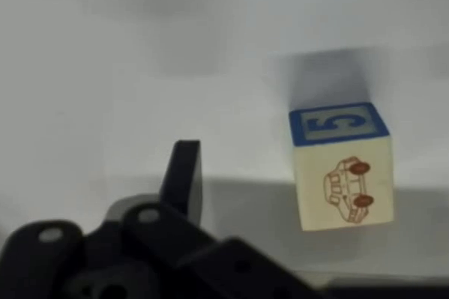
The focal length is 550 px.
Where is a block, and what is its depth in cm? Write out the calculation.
Pixel: (339, 132)
Endpoints: (337, 106), (349, 226)
Size in pixels = √((349 - 337)² + (226 - 106)²) = 121 px
Real size ≈ 4.0 cm
Distance from the camera = focal length × real size / size in pixels = 550 × 4.0 / 121 = 18.2 cm
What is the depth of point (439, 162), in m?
0.200
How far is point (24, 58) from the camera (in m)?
0.188
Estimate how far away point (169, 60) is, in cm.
18.8
